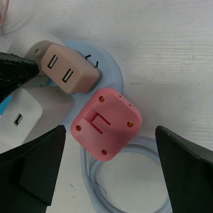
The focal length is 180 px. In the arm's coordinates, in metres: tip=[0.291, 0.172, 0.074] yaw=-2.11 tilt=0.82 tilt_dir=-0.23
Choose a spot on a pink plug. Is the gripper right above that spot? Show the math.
Pink plug: at (106, 122)
Going straight down, the gripper lands at: (115, 126)
Error right in the image ~ -0.010 m
Error up in the image ~ 0.003 m
Image right, in the arm's axes = (cos(yaw), sin(yaw)) = (cos(-2.11), sin(-2.11)) = (-0.513, -0.858)
Image up, in the arm's axes = (-sin(yaw), cos(yaw)) = (0.858, -0.513)
Move = error right * image right + error up * image up = -0.010 * (-0.513, -0.858) + 0.003 * (0.858, -0.513) = (0.008, 0.007) m
New position = tip + move = (0.291, 0.172) + (0.008, 0.007) = (0.299, 0.179) m
Length of the move = sqrt(0.008**2 + 0.007**2) = 0.011 m
Lined up (within 0.02 m)? 0.011 < 0.02, so yes
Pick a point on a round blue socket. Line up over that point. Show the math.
Round blue socket: at (110, 66)
Going straight down, the gripper lands at: (115, 126)
Error right in the image ~ -0.012 m
Error up in the image ~ 0.058 m
Image right, in the arm's axes = (cos(yaw), sin(yaw)) = (cos(-2.11), sin(-2.11)) = (-0.513, -0.858)
Image up, in the arm's axes = (-sin(yaw), cos(yaw)) = (0.858, -0.513)
Move = error right * image right + error up * image up = -0.012 * (-0.513, -0.858) + 0.058 * (0.858, -0.513) = (0.056, -0.019) m
New position = tip + move = (0.291, 0.172) + (0.056, -0.019) = (0.347, 0.153) m
Length of the move = sqrt(0.056**2 + (-0.019)**2) = 0.059 m
Lined up before moving (within 0.02 m)? 0.059 >= 0.02, so no
